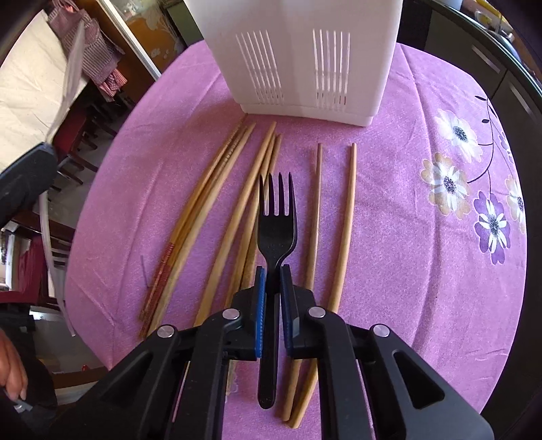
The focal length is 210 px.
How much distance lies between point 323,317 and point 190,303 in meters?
0.12

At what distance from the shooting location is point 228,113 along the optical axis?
0.20 meters

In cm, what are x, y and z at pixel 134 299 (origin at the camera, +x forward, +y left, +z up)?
(16.3, 13.1, -7.4)

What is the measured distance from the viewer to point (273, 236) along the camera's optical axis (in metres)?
0.13

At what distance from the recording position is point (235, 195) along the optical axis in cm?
17.0

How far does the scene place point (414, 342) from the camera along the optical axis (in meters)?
0.11

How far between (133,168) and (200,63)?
20.9 centimetres

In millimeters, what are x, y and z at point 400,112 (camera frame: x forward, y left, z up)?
(163, -137, 116)

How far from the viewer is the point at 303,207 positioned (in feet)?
0.51

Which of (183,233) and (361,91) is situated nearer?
(361,91)

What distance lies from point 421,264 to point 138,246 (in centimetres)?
25.1

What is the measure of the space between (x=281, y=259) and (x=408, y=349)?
0.09 m

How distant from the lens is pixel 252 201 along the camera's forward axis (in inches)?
6.40

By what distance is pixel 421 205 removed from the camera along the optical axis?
0.14 meters

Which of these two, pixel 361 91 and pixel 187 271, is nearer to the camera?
pixel 361 91

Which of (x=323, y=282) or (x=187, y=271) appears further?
(x=187, y=271)

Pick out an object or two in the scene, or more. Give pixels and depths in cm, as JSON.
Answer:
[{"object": "black plastic fork", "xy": [276, 223], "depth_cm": 13.3}, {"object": "pink flowered cloth", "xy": [440, 237], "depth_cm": 12.5}, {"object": "holder", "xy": [298, 58], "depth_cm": 11.1}]

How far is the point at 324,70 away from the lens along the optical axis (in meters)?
0.12
